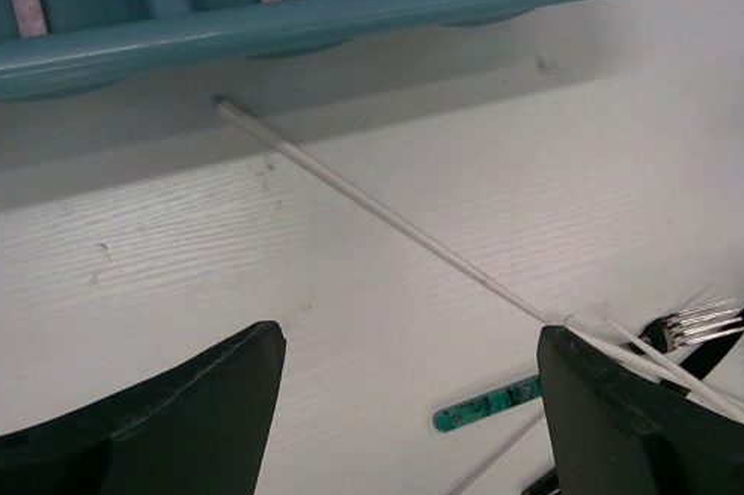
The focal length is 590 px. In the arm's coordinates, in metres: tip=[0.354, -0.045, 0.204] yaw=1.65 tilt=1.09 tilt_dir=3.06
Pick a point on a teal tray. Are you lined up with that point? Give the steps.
Teal tray: at (335, 12)
Where the gripper would land if lowered straight down: (322, 357)
Error right in the picture ≈ -0.012 m (measured parallel to the ground, though from here the point appears right of the landing spot)
Error up in the picture ≈ 0.146 m
Picture right, in the arm's axes = (cos(yaw), sin(yaw)) = (cos(1.65), sin(1.65)) = (-0.079, 0.997)
Picture up, in the arm's axes = (-sin(yaw), cos(yaw)) = (-0.997, -0.079)
Move = error right × picture right + error up × picture up = -0.012 × (-0.079, 0.997) + 0.146 × (-0.997, -0.079) = (-0.145, -0.023) m
Target = tip + move = (0.354, -0.045) + (-0.145, -0.023) = (0.209, -0.068) m
Distance to move = √((-0.145)² + (-0.023)²) = 0.147 m
Lined up (within 0.02 m)? 0.147 ≥ 0.02, so no
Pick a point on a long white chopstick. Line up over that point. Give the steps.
Long white chopstick: at (405, 226)
Where the gripper would land if lowered straight down: (322, 357)
Error right in the picture ≈ 0.044 m
Error up in the picture ≈ 0.078 m
Picture right, in the arm's axes = (cos(yaw), sin(yaw)) = (cos(1.65), sin(1.65)) = (-0.079, 0.997)
Picture up, in the arm's axes = (-sin(yaw), cos(yaw)) = (-0.997, -0.079)
Move = error right × picture right + error up × picture up = 0.044 × (-0.079, 0.997) + 0.078 × (-0.997, -0.079) = (-0.081, 0.038) m
Target = tip + move = (0.354, -0.045) + (-0.081, 0.038) = (0.273, -0.007) m
Distance to move = √((-0.081)² + 0.038²) = 0.089 m
Lined up to begin with (within 0.02 m)? 0.089 ≥ 0.02, so no
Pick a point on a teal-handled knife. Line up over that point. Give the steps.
Teal-handled knife: at (487, 406)
Where the gripper would land if lowered straight down: (322, 357)
Error right in the picture ≈ 0.094 m
Error up in the picture ≈ -0.028 m
Picture right, in the arm's axes = (cos(yaw), sin(yaw)) = (cos(1.65), sin(1.65)) = (-0.079, 0.997)
Picture up, in the arm's axes = (-sin(yaw), cos(yaw)) = (-0.997, -0.079)
Move = error right × picture right + error up × picture up = 0.094 × (-0.079, 0.997) + (-0.028) × (-0.997, -0.079) = (0.020, 0.096) m
Target = tip + move = (0.354, -0.045) + (0.020, 0.096) = (0.374, 0.051) m
Distance to move = √(0.020² + 0.096²) = 0.098 m
Lined up to begin with (within 0.02 m)? 0.098 ≥ 0.02, so no
